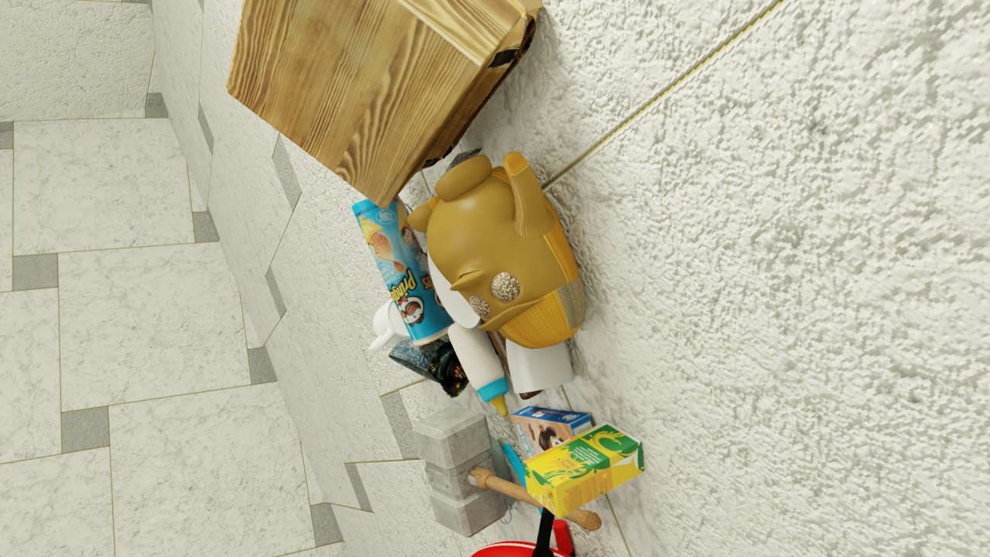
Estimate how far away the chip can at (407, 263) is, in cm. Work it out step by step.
Edge pixels: (368, 199), (430, 342)
Physical size across the view ≈ 23.2 cm
Size in pixels = sqrt((430 - 368)^2 + (342 - 199)^2) = 156 px
Focal length ≈ 710 px
Distance from the camera = focal length * physical size / size in pixels = 710 * 23.2 / 156 = 105.6 cm
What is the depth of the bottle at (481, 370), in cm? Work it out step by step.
Edge pixels: (462, 326), (505, 416)
Physical size across the view ≈ 13.9 cm
Size in pixels = sqrt((505 - 462)^2 + (416 - 326)^2) = 100 px
Distance from the camera = focal length * physical size / size in pixels = 710 * 13.9 / 100 = 98.7 cm
